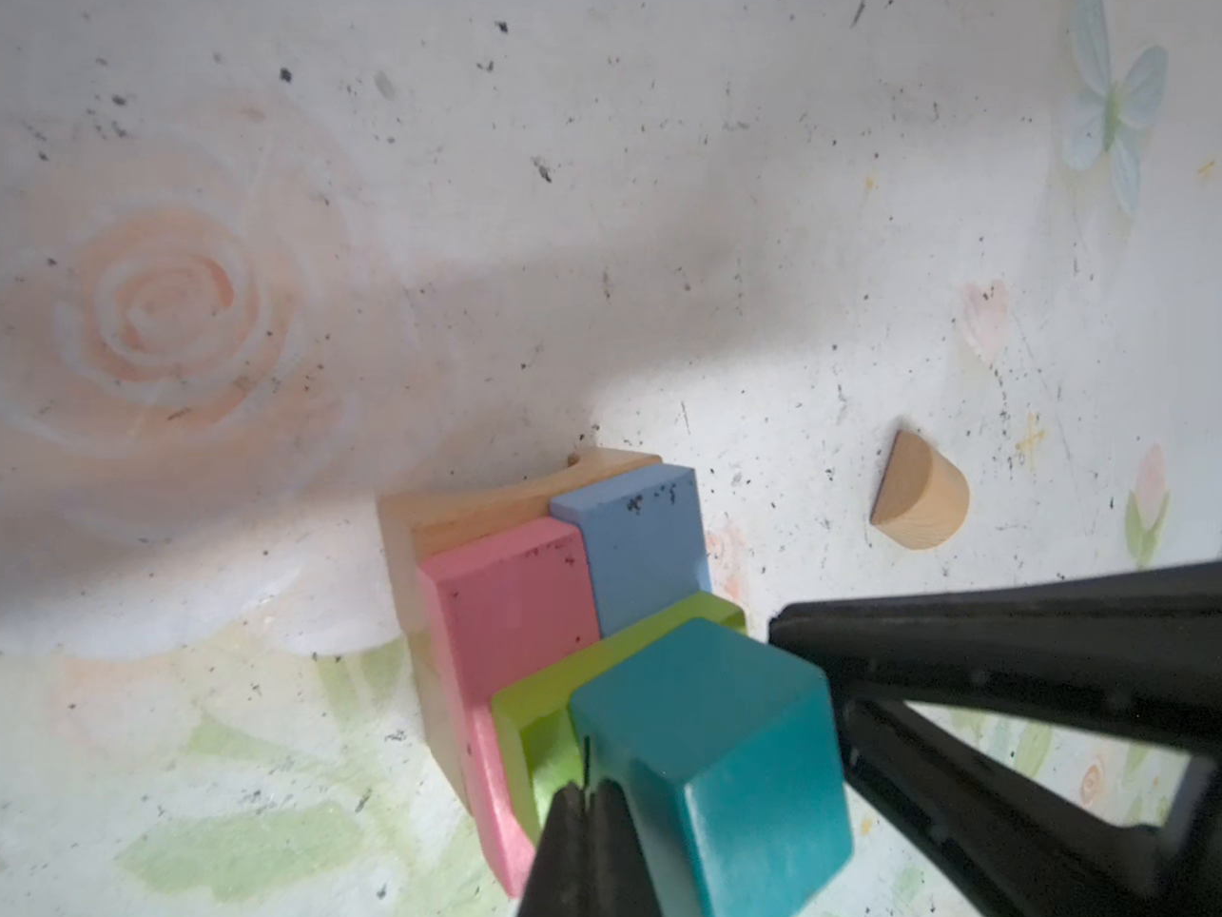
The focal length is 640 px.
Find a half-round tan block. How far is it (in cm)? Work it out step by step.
Pixel: (921, 494)
Edge pixels: (909, 548), (938, 452)
Size in the image = sqrt((938 - 909)^2 + (548 - 452)^2) = 100 px
Physical size: about 3.5 cm
Distance = focal length * physical size / size in the image = 640 * 3.5 / 100 = 22.4 cm
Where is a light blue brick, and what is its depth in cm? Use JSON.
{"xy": [640, 554], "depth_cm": 12.8}
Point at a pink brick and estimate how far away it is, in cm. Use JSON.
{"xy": [505, 603], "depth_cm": 11.3}
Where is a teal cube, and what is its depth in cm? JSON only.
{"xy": [719, 760], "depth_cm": 8.4}
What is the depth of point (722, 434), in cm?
19.6
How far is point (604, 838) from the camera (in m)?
0.081
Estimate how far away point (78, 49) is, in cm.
11.2
